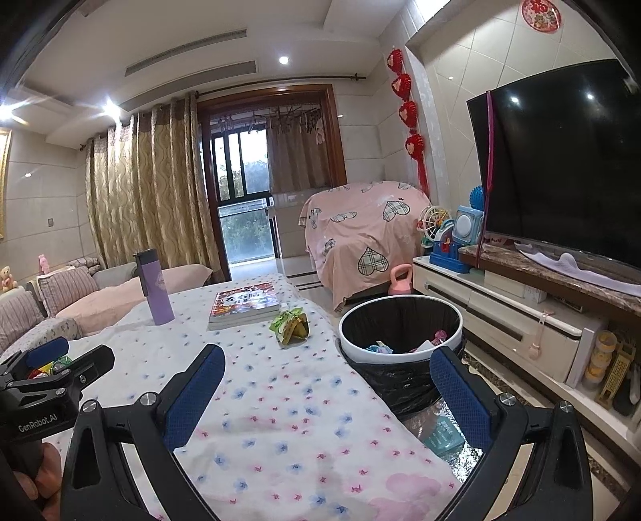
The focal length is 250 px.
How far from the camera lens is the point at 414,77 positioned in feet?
4.118

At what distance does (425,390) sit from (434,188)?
156.9cm

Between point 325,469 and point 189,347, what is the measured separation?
0.362 meters

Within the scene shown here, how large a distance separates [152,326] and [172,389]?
0.610 meters

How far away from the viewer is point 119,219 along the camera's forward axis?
6.216 ft

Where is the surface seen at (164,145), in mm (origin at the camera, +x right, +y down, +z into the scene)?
(-1641, -1324, 1850)

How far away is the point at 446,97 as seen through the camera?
1.183 metres

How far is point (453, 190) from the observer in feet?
4.748

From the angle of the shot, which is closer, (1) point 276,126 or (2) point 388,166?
(2) point 388,166

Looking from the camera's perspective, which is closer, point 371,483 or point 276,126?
point 371,483

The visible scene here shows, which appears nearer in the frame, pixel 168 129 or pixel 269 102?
pixel 168 129

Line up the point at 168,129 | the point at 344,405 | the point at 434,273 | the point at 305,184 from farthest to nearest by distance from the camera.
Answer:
the point at 305,184, the point at 168,129, the point at 434,273, the point at 344,405

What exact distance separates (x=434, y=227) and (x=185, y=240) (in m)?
2.166

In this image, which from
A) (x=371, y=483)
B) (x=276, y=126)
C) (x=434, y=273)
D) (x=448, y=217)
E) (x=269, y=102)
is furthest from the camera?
(x=276, y=126)

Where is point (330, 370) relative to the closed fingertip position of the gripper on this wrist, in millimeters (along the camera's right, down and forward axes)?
(6, 91, 186)

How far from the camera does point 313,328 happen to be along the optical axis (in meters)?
0.444

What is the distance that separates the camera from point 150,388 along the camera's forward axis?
0.935ft

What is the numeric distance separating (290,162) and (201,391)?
3.804 metres

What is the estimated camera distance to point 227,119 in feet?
8.194

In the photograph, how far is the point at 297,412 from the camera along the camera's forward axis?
0.248 meters

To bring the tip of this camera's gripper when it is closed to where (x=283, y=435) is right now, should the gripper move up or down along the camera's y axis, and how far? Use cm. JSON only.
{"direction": "down", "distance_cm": 13.1}

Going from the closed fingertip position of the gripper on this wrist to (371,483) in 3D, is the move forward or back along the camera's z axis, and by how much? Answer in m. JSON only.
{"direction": "forward", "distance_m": 0.021}

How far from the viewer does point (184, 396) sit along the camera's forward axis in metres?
0.068

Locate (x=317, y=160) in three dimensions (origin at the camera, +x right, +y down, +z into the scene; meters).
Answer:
(-0.119, -1.741, 3.468)

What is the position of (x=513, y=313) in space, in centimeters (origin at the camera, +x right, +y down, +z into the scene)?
(70.4, 14.2, 71.5)

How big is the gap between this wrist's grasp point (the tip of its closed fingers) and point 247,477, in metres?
0.170

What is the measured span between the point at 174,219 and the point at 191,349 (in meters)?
2.207
